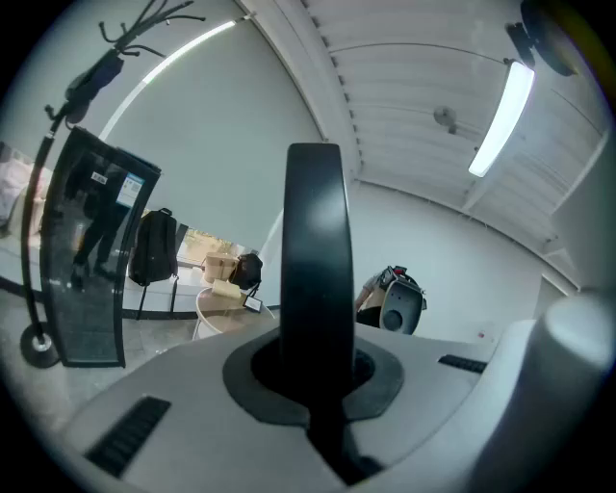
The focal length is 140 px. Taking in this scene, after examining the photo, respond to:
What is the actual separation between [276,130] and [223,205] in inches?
37.96

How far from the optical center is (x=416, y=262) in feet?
6.925

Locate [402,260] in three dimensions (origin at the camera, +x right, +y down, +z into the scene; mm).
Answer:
(1575, 256, 2199)

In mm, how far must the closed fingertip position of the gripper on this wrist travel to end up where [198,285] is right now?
1392

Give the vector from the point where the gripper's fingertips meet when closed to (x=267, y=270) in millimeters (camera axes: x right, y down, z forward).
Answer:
(-530, 260, 1672)

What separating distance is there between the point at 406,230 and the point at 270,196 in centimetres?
228.9

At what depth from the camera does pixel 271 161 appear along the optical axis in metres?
1.443

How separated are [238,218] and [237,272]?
56.2 centimetres

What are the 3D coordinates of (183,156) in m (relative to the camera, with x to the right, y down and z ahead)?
(-0.924, -0.656, 0.781)

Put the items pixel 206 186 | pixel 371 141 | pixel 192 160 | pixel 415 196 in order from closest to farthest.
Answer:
pixel 192 160 < pixel 206 186 < pixel 371 141 < pixel 415 196

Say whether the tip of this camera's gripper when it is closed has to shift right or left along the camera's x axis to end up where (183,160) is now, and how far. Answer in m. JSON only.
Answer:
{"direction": "left", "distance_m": 0.938}

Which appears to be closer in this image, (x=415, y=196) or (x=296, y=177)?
(x=296, y=177)

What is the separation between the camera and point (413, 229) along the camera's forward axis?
225.4cm

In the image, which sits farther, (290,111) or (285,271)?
(290,111)

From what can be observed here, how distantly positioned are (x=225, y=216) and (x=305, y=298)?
4.883 ft

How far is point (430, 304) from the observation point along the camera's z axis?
185.9 cm

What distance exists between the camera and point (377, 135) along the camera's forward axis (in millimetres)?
1782

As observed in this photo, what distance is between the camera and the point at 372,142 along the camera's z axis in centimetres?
197.3

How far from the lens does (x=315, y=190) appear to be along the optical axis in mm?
71

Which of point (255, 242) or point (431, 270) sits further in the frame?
point (431, 270)

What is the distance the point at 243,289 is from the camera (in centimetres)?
150.1

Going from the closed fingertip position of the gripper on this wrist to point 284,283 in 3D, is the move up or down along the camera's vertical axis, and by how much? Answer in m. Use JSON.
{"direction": "up", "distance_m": 0.037}

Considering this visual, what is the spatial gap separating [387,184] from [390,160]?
49.1cm

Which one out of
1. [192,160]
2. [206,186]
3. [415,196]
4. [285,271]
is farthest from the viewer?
[415,196]

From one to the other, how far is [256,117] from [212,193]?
818 millimetres

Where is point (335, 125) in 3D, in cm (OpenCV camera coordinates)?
(37.7, -169.2, 171.2)

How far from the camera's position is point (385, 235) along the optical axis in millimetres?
2410
